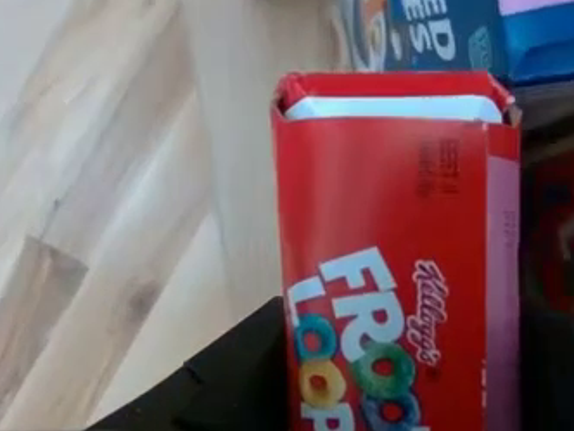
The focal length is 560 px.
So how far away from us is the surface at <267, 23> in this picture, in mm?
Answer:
Looks like 199 mm.
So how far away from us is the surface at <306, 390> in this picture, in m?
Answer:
Maybe 0.079 m.
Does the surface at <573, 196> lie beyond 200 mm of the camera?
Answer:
No.
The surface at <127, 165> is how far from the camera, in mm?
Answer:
I'd estimate 345 mm.
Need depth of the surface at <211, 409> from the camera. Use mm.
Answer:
About 64 mm.
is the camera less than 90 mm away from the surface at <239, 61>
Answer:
No.
